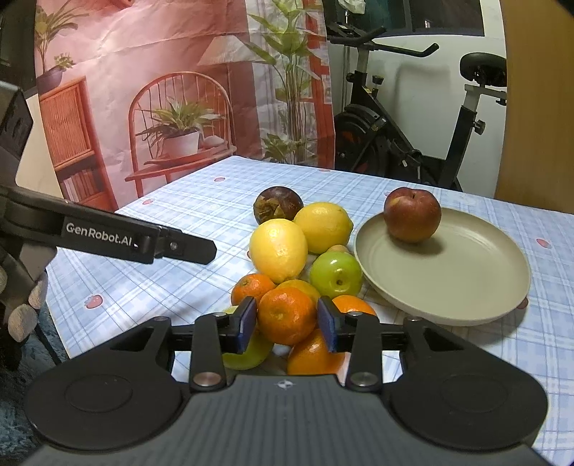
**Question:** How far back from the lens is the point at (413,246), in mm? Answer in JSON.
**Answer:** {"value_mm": 276}

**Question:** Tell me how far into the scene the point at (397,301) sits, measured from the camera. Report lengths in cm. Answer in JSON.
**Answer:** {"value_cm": 18.8}

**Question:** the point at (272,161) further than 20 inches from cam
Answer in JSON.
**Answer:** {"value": true}

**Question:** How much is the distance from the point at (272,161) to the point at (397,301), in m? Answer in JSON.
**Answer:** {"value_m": 1.020}

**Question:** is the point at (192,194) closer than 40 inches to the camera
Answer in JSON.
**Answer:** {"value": true}

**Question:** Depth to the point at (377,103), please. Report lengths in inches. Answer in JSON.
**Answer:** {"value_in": 41.1}

